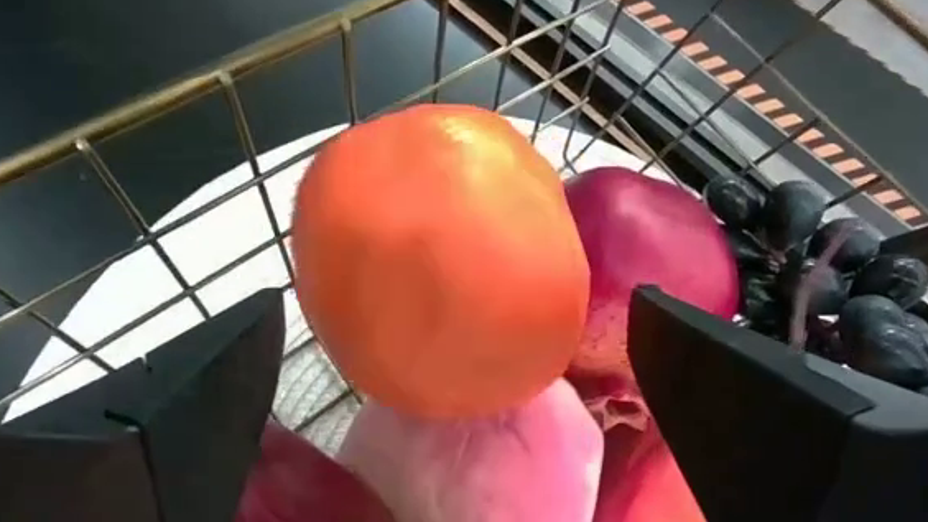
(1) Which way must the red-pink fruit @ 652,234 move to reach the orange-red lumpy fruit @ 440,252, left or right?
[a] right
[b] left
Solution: [b]
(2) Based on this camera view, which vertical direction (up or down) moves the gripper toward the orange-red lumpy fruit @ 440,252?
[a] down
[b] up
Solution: [b]
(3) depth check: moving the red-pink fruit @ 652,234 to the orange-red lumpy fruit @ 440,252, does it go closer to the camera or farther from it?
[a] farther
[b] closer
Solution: [b]
